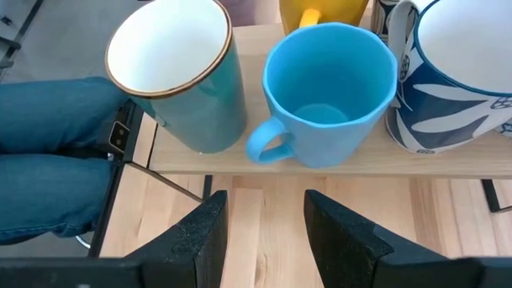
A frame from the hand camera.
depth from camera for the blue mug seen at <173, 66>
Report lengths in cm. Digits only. 19
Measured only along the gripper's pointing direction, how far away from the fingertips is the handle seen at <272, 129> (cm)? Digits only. 10
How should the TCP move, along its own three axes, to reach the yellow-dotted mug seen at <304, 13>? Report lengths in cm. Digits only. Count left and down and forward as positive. (-4, -9, 16)
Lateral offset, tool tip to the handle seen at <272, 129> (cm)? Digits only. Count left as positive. -1
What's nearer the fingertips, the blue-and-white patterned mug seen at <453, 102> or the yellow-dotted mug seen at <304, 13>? blue-and-white patterned mug
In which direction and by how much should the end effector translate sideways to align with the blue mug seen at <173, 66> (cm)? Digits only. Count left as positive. 6
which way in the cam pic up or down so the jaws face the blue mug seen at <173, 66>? up
